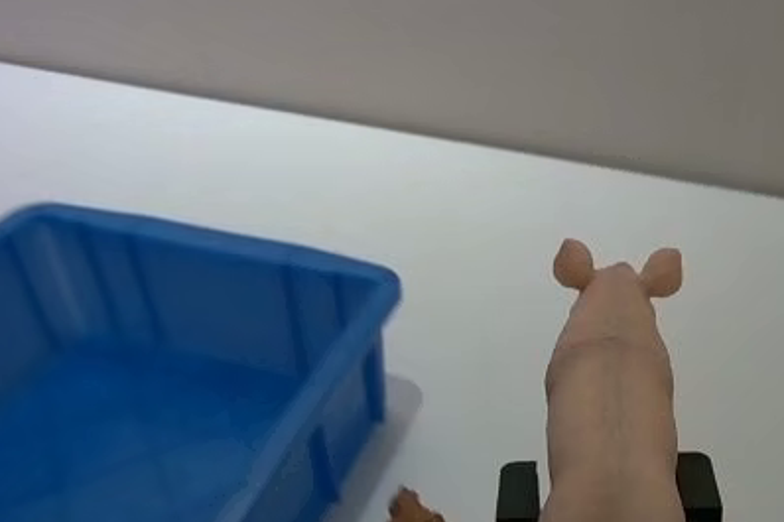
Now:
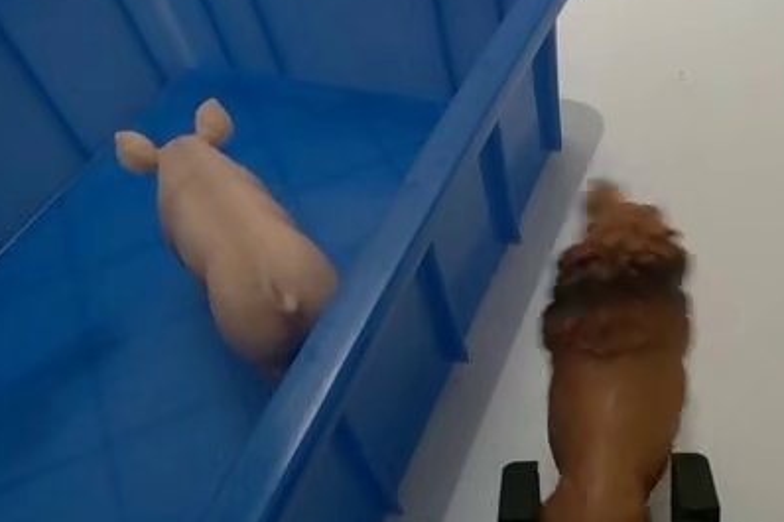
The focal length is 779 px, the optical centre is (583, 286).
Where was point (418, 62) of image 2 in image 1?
[275, 347]
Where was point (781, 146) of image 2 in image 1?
hidden
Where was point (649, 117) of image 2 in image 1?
[459, 394]
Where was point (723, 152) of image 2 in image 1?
[513, 426]
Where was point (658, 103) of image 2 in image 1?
[469, 382]
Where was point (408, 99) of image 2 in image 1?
[266, 373]
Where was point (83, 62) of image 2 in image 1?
out of view
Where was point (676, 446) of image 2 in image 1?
out of view
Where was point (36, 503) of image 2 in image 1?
out of view
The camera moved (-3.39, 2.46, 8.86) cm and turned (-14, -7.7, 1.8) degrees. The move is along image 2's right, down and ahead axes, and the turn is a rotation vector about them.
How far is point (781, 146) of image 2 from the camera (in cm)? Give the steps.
Same point in image 1: hidden, so can't triangulate
Depth by eye: about 28.4 cm
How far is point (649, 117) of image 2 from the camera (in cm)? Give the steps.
Same point in image 1: (459, 394)
Lens distortion: small
Corrected for the turn = (459, 394) rotated by (14, 7.7, -1.8) degrees = (566, 204)
Disparity in y = 204 - 117 = 87 px
Pixels from centre = 204 - 286 = -82 px
Depth = (focal length * move down - pixels from centre * move ahead) / disparity = (779 * 2.46 - (-82) * 8.86) / 87 = (1916.34 - (-726.52)) / 87 = 2642.86 / 87 = 30.4 cm
